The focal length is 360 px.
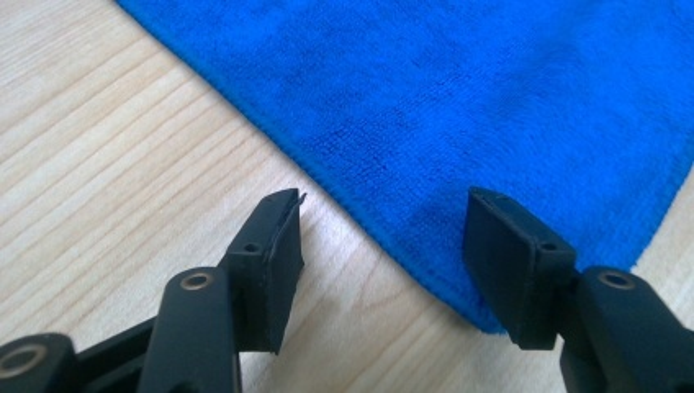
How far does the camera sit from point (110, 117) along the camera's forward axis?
0.13 metres

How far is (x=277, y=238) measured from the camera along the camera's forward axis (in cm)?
7.4

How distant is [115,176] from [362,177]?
8.3 cm

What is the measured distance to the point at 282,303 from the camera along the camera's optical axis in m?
0.08

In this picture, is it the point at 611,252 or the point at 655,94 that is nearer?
the point at 611,252

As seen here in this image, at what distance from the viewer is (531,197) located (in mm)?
115

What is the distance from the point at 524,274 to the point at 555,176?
0.06 meters

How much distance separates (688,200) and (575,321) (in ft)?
0.30

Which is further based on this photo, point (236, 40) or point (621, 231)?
point (236, 40)

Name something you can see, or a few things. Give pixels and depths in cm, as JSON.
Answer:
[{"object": "cloth", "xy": [459, 105], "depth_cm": 12.8}]

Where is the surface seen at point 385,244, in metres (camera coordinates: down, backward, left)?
(0.015, -0.110, -0.012)

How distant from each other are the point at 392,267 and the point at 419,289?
10mm

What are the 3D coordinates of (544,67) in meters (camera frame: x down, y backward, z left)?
(-0.049, -0.134, -0.076)

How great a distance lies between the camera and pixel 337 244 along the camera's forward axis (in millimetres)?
111

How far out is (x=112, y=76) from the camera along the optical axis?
0.13 metres

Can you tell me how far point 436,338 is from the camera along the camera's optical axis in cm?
10.1

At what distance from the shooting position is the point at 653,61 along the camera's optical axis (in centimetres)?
13.6
